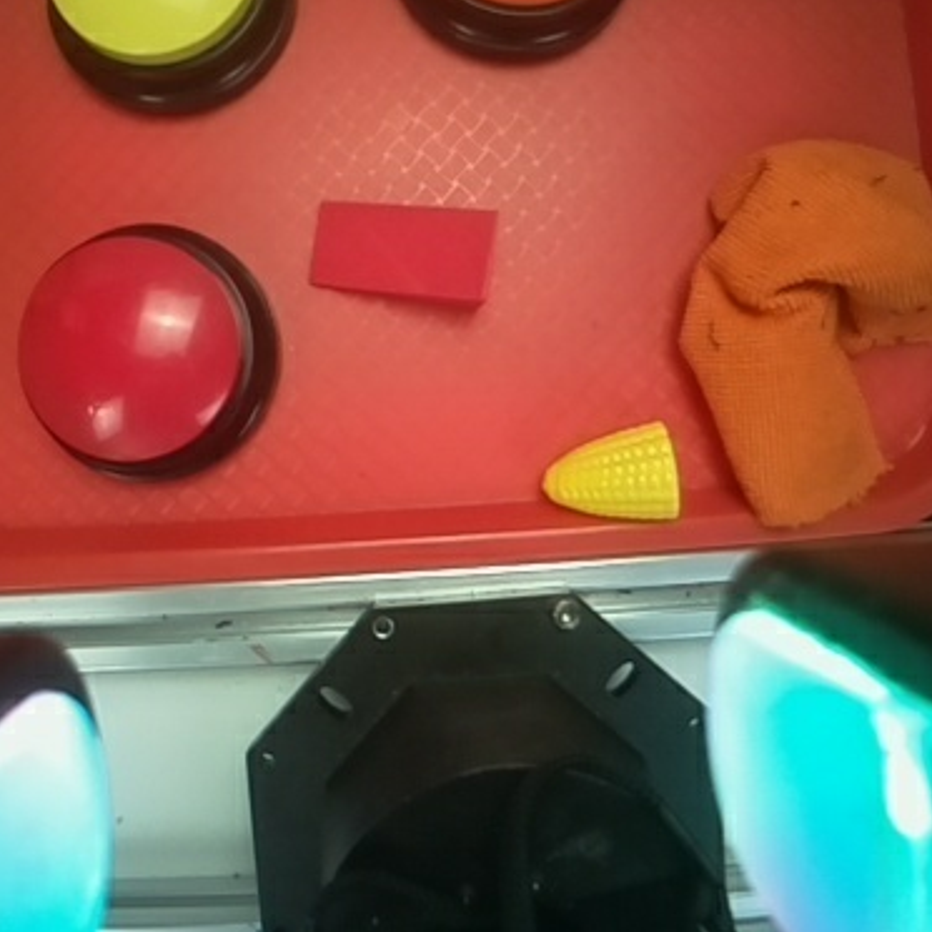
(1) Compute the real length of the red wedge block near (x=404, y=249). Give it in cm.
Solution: Lengthwise, the red wedge block near (x=404, y=249) comes in at around 6.2 cm.
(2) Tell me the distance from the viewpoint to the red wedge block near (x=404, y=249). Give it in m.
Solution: From the lens, the red wedge block near (x=404, y=249) is about 0.286 m away.
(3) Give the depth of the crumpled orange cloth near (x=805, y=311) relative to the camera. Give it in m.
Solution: Seen from the camera, the crumpled orange cloth near (x=805, y=311) lies at a depth of 0.269 m.
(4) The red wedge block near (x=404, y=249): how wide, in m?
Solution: Side to side, the width of the red wedge block near (x=404, y=249) is about 0.032 m.
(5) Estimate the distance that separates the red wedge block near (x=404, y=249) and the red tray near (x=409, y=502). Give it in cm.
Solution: Measured point to point, the red wedge block near (x=404, y=249) and the red tray near (x=409, y=502) are 8.8 cm apart.
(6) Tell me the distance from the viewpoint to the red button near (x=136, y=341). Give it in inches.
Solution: From the lens, the red button near (x=136, y=341) is about 10.2 in away.
